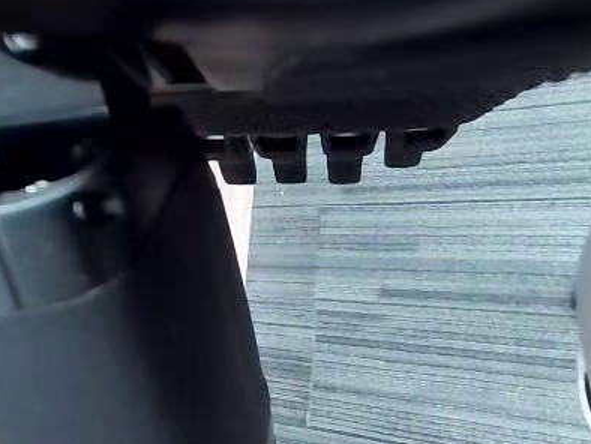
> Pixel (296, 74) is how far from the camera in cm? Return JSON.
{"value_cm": 5.7}
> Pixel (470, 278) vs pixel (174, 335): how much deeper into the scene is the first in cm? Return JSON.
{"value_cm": 51.5}
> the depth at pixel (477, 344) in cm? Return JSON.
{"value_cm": 55.7}
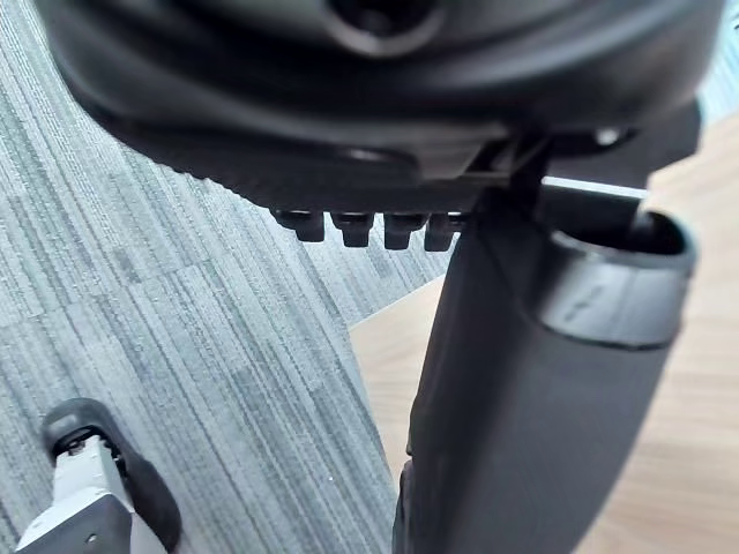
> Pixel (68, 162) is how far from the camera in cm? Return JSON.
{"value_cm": 43.6}
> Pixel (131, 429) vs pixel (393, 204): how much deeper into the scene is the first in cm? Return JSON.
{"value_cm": 32.7}
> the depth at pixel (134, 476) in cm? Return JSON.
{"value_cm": 38.7}
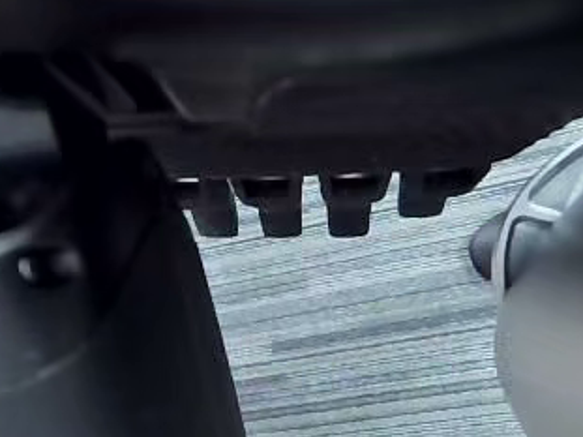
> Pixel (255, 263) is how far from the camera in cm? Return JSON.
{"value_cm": 63.1}
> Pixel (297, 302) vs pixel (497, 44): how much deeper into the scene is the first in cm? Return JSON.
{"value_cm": 55.7}
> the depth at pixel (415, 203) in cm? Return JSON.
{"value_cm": 10.7}
